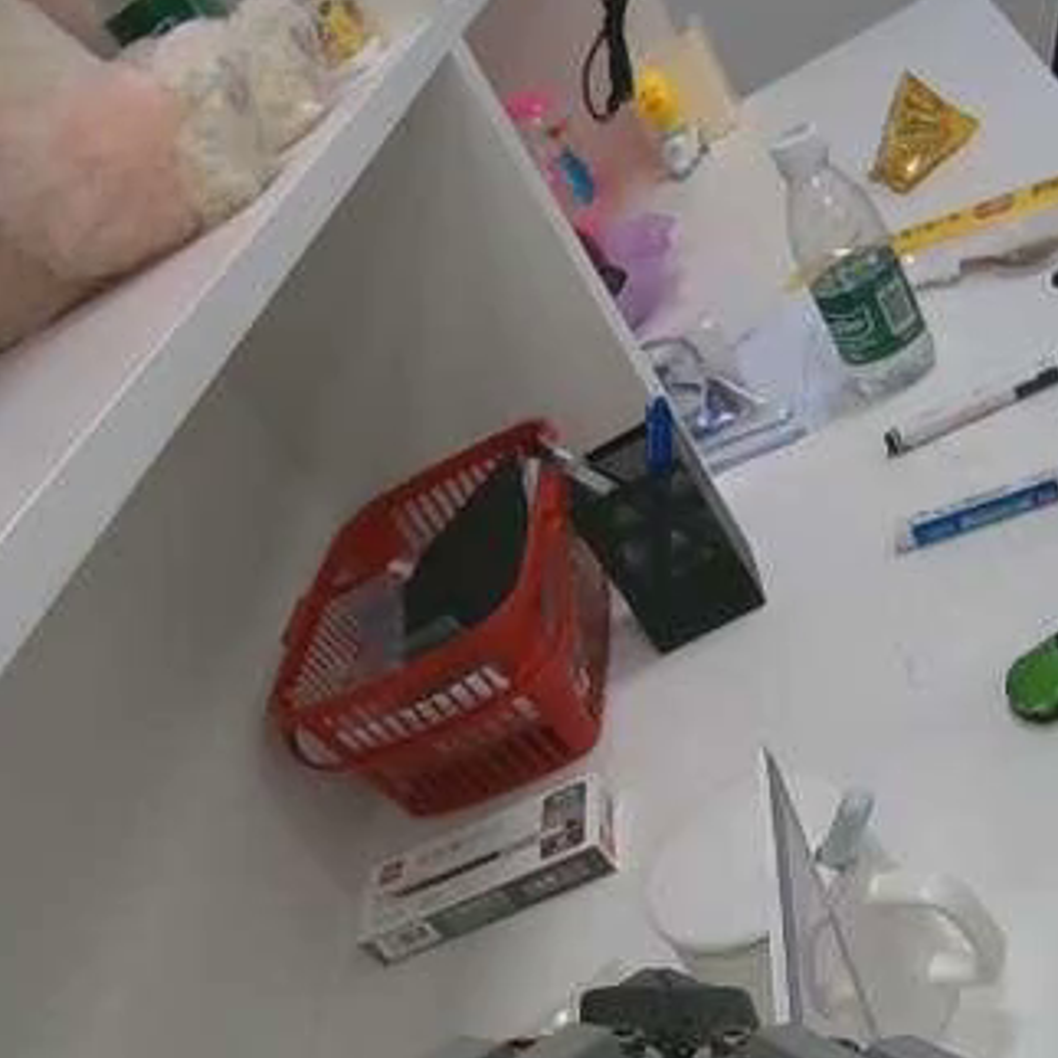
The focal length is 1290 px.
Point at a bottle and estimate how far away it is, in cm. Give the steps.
Location: (850, 270)
Edges: (790, 133), (904, 383)
Size in the image = √((904 − 790)² + (383 − 133)²) = 275 px
Real size ≈ 17.5 cm
Depth = focal length × real size / size in the image = 1290 × 17.5 / 275 = 82.1 cm
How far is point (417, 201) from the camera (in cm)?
77.4
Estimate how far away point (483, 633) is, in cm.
66.7
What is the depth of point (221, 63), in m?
0.489
